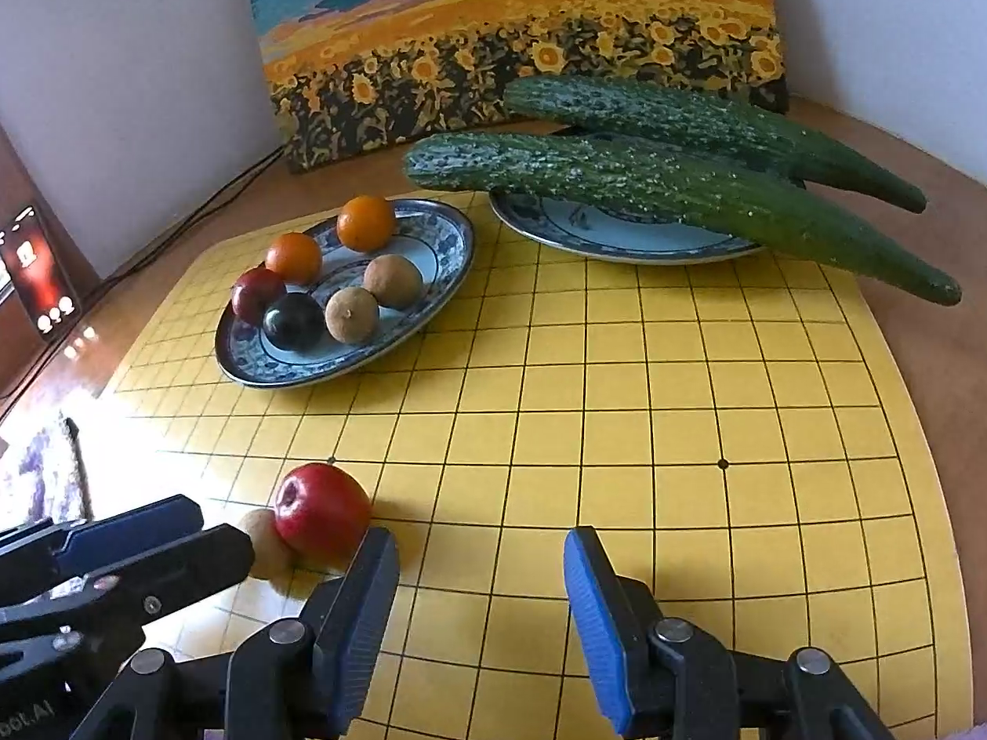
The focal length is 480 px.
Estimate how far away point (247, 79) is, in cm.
40.8
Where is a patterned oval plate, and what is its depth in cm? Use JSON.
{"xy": [433, 233], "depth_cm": 25.5}
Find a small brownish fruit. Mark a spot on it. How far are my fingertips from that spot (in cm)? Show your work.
Where the fingertips would meet: at (487, 548), depth ≈ 12.9 cm
Small brownish fruit: at (393, 279), depth ≈ 20.8 cm
Ahead = object depth - fingertip depth = 20.8 - 12.9 = 7.9 cm
Right of the fingertips ≈ -4.1 cm
Down from the fingertips ≈ -9.7 cm
Distance = √(ahead² + right² + down²) = √(7.9² + (-4.1)² + (-9.7)²) = 13.2 cm
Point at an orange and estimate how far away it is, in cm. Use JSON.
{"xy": [367, 219], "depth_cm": 24.4}
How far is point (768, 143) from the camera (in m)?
0.19
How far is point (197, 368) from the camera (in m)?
0.25
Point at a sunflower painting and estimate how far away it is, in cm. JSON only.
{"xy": [397, 7], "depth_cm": 31.8}
